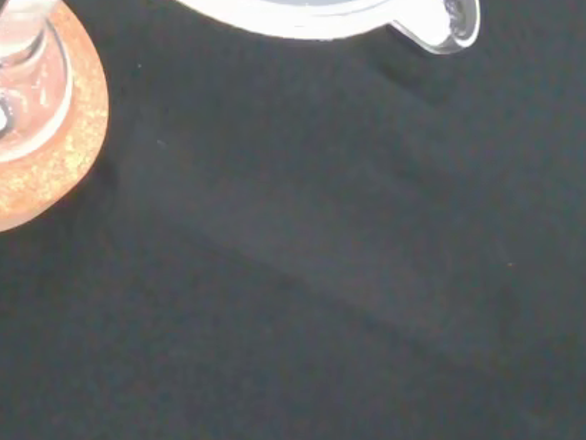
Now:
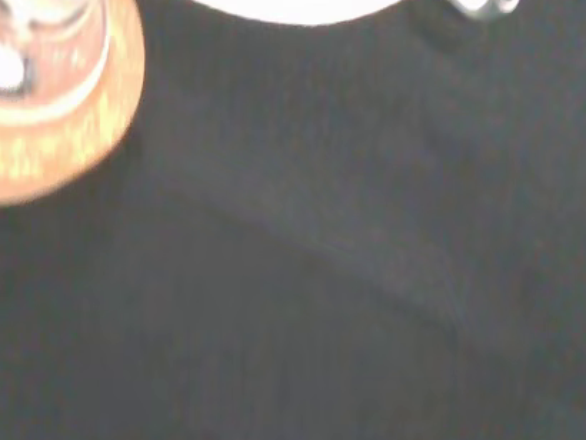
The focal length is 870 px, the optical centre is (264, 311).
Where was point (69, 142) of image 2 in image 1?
[36, 178]
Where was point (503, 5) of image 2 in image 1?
[462, 42]
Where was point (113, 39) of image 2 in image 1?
[76, 85]
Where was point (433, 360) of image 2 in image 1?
[406, 375]
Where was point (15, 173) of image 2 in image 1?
out of view
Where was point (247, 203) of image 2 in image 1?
[217, 230]
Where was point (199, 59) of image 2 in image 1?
[168, 99]
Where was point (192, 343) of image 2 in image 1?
[164, 361]
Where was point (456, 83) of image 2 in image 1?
[423, 113]
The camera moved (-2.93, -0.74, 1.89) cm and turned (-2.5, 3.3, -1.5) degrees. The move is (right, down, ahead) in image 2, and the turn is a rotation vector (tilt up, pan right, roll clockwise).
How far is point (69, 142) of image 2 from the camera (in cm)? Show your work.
Match in image 1: (36, 178)
Lens distortion: small
Corrected for the turn = (36, 178) rotated by (2.5, -3.3, 1.5) degrees = (-16, 129)
Disparity in x = -16 - 69 = -85 px
Pixels from centre = -16 - 264 = -280 px
Depth = (focal length × move right - pixels from centre × move ahead) / disparity = (870 × (-2.93) - (-280) × 1.89) / (-85) = (-2549.1 - (-529.2)) / (-85) = -2019.9 / (-85) = 23.8 cm
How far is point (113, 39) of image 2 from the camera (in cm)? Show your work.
Match in image 1: (76, 85)
Lens distortion: small
Corrected for the turn = (76, 85) rotated by (2.5, -3.3, 1.5) degrees = (27, 35)
Disparity in x = 27 - 113 = -86 px
Pixels from centre = 27 - 264 = -237 px
Depth = (focal length × move right - pixels from centre × move ahead) / disparity = (870 × (-2.93) - (-237) × 1.89) / (-86) = (-2549.1 - (-447.93)) / (-86) = -2101.17 / (-86) = 24.4 cm
